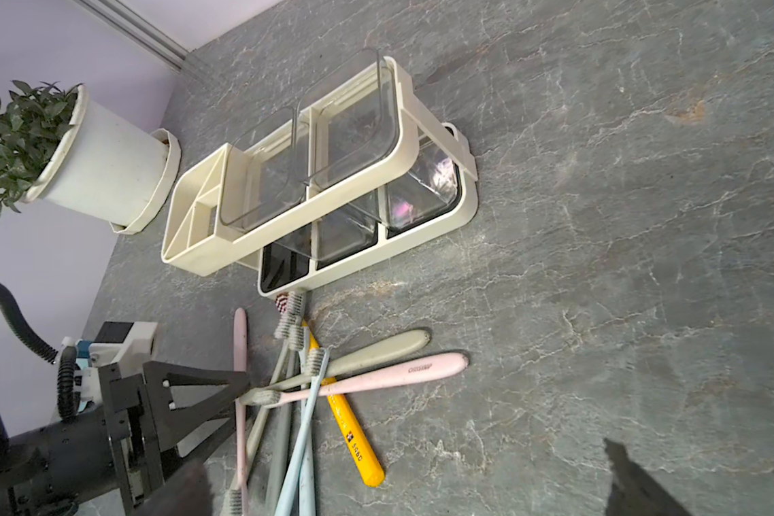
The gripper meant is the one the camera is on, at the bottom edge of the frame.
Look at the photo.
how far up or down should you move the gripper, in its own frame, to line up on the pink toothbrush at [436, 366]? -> down 12.7 cm
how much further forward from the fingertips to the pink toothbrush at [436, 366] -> 17.7 cm
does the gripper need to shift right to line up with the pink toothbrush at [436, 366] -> yes
